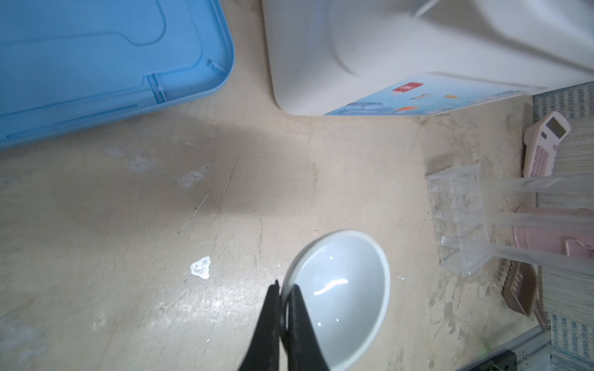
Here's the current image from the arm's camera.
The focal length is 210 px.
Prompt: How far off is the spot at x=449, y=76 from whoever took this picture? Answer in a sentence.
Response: The camera sees the spot at x=449, y=76 at a depth of 129 mm.

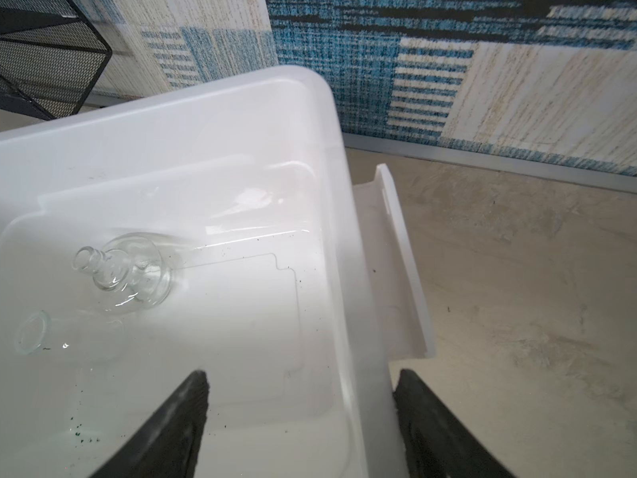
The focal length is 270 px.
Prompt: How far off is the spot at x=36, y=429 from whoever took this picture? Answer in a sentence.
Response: The camera sees the spot at x=36, y=429 at a depth of 229 mm.

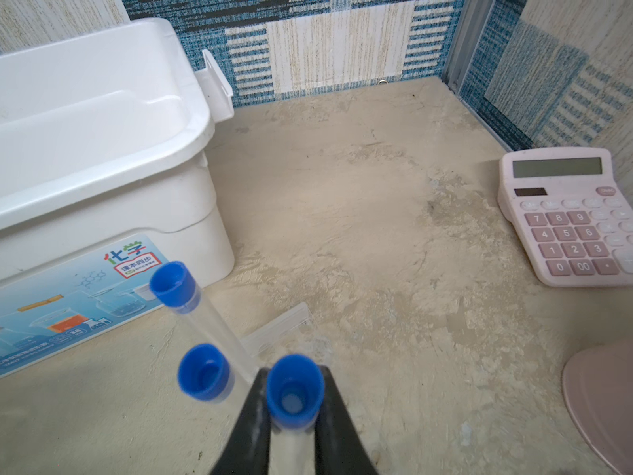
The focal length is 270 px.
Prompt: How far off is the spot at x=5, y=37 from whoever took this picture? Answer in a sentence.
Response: The camera sees the spot at x=5, y=37 at a depth of 369 mm.

